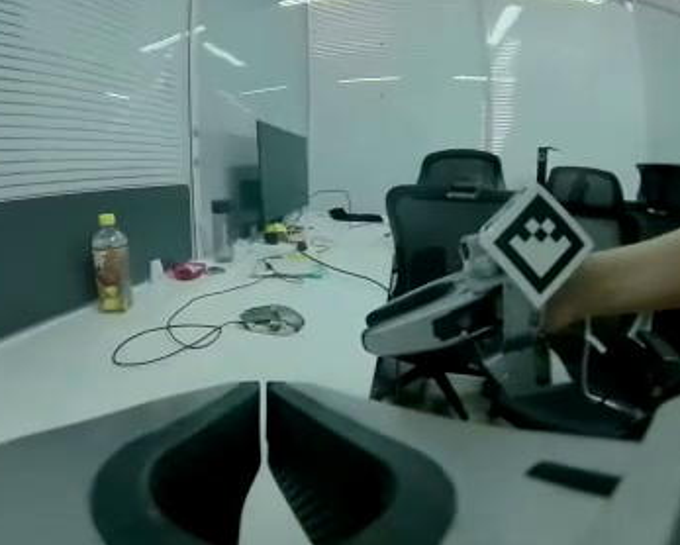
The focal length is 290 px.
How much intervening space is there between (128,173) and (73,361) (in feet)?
1.56

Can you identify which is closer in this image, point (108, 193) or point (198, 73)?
point (108, 193)

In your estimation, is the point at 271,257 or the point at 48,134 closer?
the point at 48,134

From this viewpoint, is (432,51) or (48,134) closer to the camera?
(48,134)

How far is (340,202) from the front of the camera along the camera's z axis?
2.05m

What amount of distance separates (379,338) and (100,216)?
1.814 feet

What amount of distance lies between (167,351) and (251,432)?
421mm

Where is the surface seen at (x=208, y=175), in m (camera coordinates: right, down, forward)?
(-0.440, -0.332, 0.901)

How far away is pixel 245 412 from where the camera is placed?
0.309 ft

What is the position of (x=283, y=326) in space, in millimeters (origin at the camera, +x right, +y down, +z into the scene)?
(-100, 99, 530)

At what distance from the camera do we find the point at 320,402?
0.316 ft

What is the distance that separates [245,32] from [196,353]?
1291mm

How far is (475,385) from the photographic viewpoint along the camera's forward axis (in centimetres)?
158.9

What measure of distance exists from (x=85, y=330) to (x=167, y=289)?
9.60 inches

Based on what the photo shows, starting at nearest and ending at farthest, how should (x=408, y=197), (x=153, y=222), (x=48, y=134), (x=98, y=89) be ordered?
(x=48, y=134) < (x=98, y=89) < (x=153, y=222) < (x=408, y=197)

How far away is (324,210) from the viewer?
2.08 m

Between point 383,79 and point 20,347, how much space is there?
7.160 ft

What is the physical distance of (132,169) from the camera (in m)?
0.58

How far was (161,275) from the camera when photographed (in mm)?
701

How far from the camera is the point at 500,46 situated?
1536 millimetres

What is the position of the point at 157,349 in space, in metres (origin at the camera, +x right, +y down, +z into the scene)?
(-0.294, 0.139, 0.428)

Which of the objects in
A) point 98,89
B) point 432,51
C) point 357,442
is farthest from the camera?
point 432,51

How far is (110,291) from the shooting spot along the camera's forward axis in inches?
18.76
